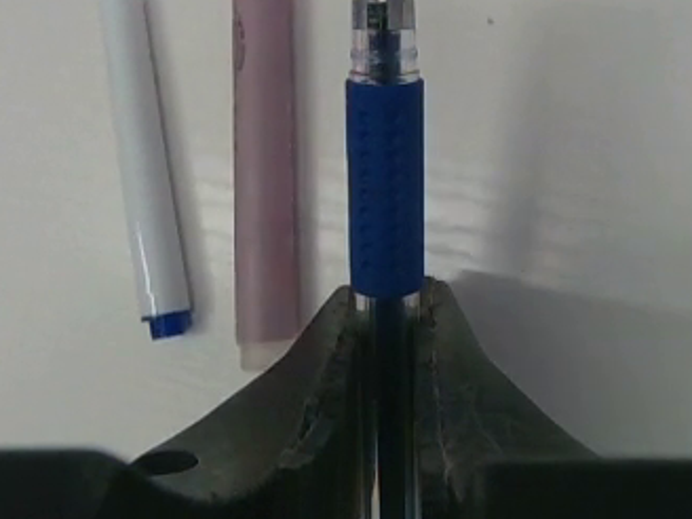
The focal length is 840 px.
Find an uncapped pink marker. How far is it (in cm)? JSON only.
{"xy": [262, 125], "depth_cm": 16.2}
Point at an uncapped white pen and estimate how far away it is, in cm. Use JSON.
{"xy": [142, 136], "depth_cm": 17.1}
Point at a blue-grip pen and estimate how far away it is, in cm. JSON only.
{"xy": [385, 157], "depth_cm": 11.2}
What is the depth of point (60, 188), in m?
0.182
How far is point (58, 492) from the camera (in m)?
0.033
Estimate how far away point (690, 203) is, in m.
0.140
